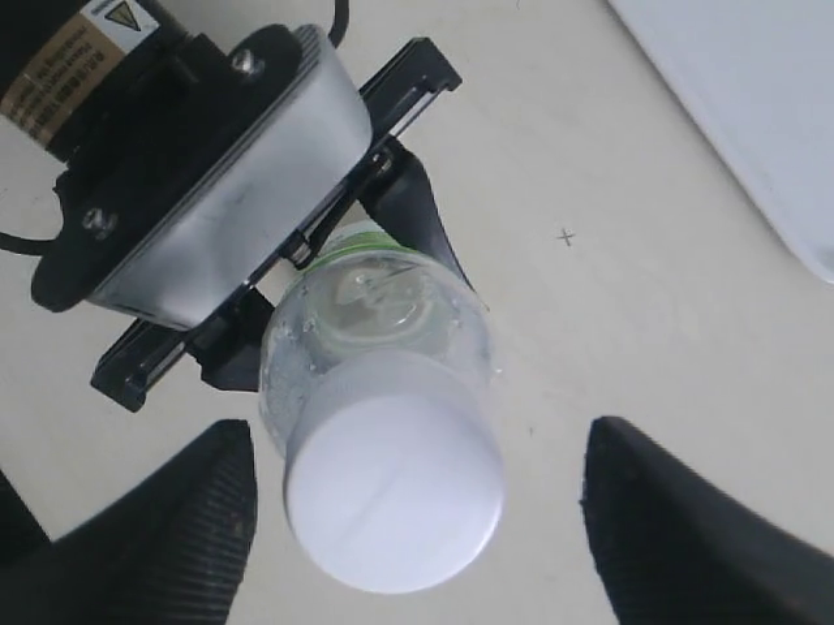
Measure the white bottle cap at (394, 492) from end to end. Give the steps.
Actual span: about 4.4 cm
Opposite edges: (394, 352), (394, 593)
Apparent span = 593 - 352 = 241 px
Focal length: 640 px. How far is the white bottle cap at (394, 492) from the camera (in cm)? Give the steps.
Depth = focal length * actual span / apparent span = 640 * 4.4 / 241 = 11.7 cm
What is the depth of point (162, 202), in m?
0.138
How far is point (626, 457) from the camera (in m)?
0.100
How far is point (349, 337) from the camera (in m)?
0.153
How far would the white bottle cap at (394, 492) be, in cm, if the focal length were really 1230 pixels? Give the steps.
Depth = focal length * actual span / apparent span = 1230 * 4.4 / 241 = 22.5 cm
